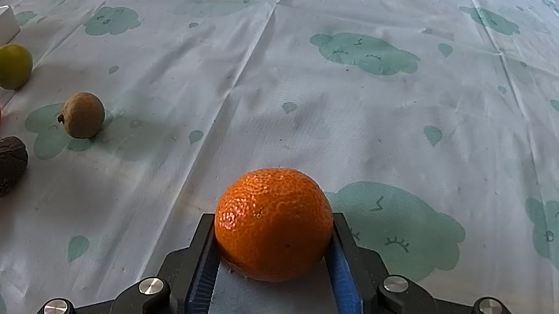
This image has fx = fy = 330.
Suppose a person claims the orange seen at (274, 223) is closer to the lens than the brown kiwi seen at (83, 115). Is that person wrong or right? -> right
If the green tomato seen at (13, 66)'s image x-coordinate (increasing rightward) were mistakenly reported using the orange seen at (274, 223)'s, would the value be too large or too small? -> too large
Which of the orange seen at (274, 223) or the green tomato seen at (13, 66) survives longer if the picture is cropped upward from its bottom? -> the green tomato
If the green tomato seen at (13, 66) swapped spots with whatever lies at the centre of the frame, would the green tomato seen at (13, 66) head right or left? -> right
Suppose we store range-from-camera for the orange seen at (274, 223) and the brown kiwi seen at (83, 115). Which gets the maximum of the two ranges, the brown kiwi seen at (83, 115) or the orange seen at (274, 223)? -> the brown kiwi
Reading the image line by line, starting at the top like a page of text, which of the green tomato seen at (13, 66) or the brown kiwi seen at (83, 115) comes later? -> the brown kiwi
